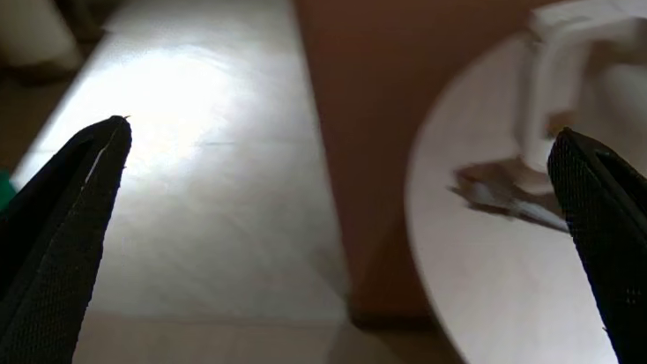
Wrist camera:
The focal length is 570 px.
<question>So how far is the spot at (586, 308) from the spot at (501, 217)? Use cm. Answer in a sentence.</question>
<answer>I'd say 10.0 cm.</answer>
<question>Taking depth into account, what's the distance between the spot at (271, 360) and the spot at (38, 61)? Use cm. Tell me briefly.</question>
<answer>About 143.1 cm.</answer>
<question>Estimate, in the real 3D scene, the distance from the spot at (175, 92) to the spot at (590, 9). Use cm. Tell me briefly.</question>
<answer>Somewhere around 173.0 cm.</answer>
<question>From where this photo was taken, how far away is the spot at (590, 9)? Use cm. Answer in a sentence.</question>
<answer>I'd estimate 35.1 cm.</answer>
<question>the depth at the spot at (38, 61)? Use cm. Tell me briefly.</question>
<answer>Depth: 200.2 cm.</answer>
<question>What's the range from the camera to the spot at (271, 360)? Use cm. Tell me briefly.</question>
<answer>Depth: 128.3 cm.</answer>
<question>Camera-to-spot at (175, 92) range? Use cm. Answer in a sentence.</question>
<answer>That's 193.4 cm.</answer>
